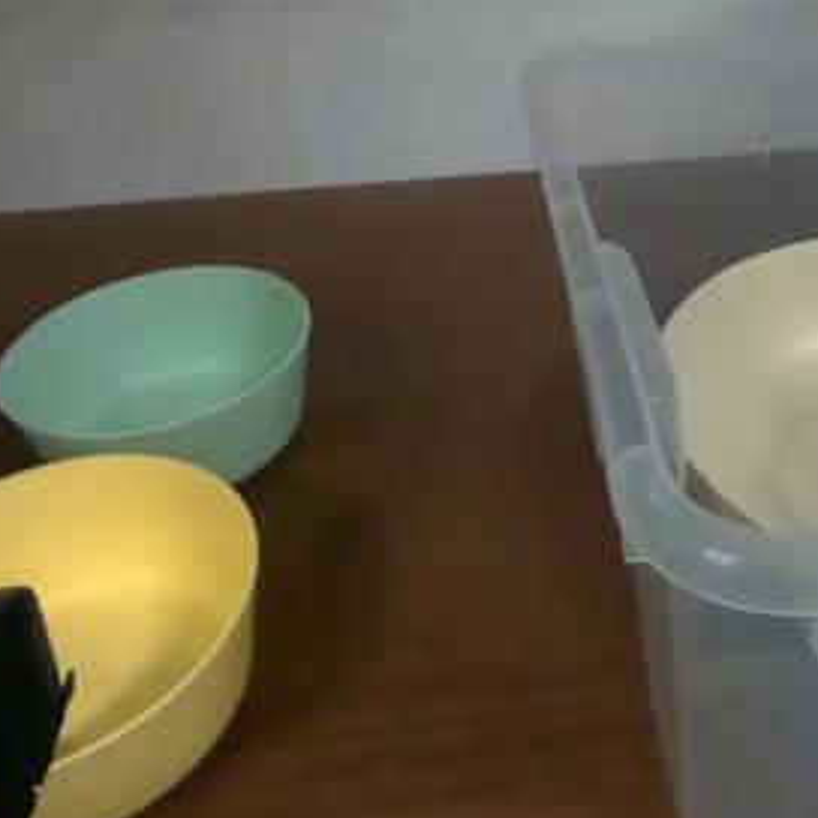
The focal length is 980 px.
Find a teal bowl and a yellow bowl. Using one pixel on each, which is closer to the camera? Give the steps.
Teal bowl: at (157, 365), depth: about 42.4 cm
Yellow bowl: at (118, 530), depth: about 31.7 cm
Compare the depths: 31.7 < 42.4
Closer to the camera: yellow bowl
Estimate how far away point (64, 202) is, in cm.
62.2
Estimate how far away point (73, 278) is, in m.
0.530
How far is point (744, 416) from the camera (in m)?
0.353
